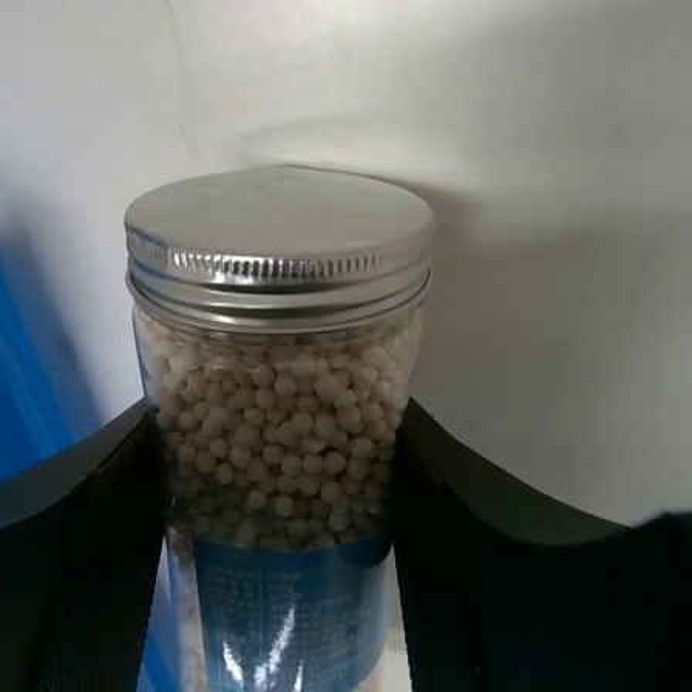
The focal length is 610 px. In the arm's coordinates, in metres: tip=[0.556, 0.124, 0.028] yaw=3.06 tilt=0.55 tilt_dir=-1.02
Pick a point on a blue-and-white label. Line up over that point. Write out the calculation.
Blue-and-white label: pixel (294, 621)
Where the gripper would land: (303, 372)
Gap right in the image ≈ 0.021 m
Gap up in the image ≈ -0.015 m
Image right, in the arm's axes = (cos(yaw), sin(yaw)) = (cos(3.06), sin(3.06)) = (-0.997, 0.082)
Image up, in the arm's axes = (-sin(yaw), cos(yaw)) = (-0.082, -0.997)
Move = gap right × image right + gap up × image up = 0.021 × (-0.997, 0.082) + (-0.015) × (-0.082, -0.997) = (-0.020, 0.017) m
New position = tip + move = (0.556, 0.124) + (-0.020, 0.017) = (0.536, 0.141) m
Distance to move = √((-0.020)² + 0.017²) = 0.026 m
Lined up already (within 0.02 m)? 0.026 ≥ 0.02, so no
